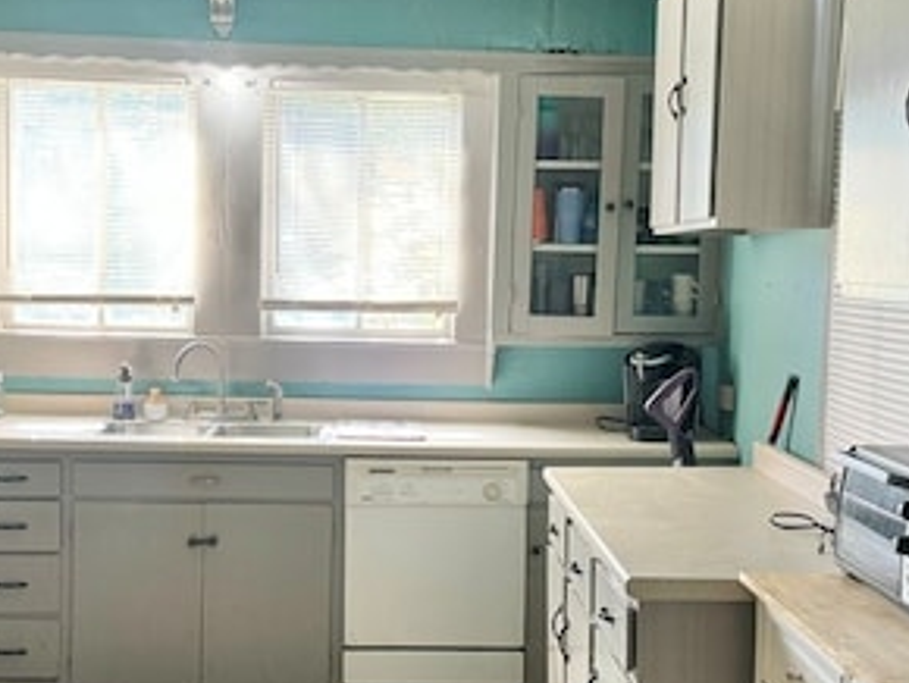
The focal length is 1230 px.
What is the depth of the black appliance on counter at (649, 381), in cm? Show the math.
Opposite edges: (662, 340), (662, 441)
Real span: about 35.4 cm
Apparent span = 441 - 340 = 101 px
Depth = focal length * real span / apparent span = 1230 * 35.4 / 101 = 431.1 cm
